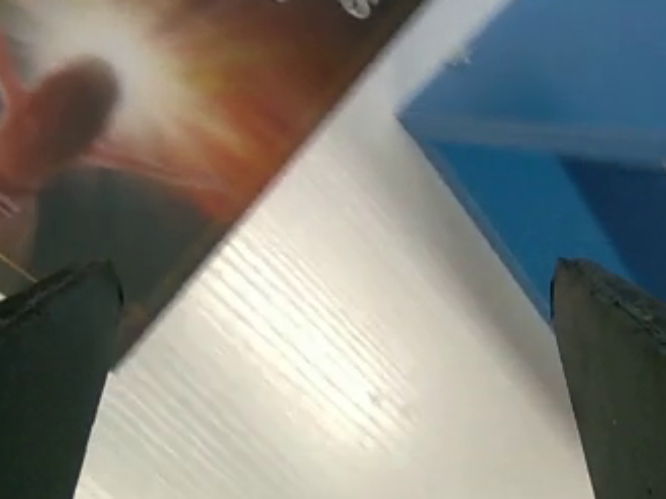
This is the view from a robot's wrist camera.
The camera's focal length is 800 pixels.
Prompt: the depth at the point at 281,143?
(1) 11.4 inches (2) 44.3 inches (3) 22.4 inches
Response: 1

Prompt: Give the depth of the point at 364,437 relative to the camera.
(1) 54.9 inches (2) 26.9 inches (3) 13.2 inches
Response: 3

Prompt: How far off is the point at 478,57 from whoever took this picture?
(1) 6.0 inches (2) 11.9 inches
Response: 2

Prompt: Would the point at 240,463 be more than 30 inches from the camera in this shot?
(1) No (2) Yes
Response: 1

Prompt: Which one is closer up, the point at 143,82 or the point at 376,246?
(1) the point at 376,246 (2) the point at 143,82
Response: 2

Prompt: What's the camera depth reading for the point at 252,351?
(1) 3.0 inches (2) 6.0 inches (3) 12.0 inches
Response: 3

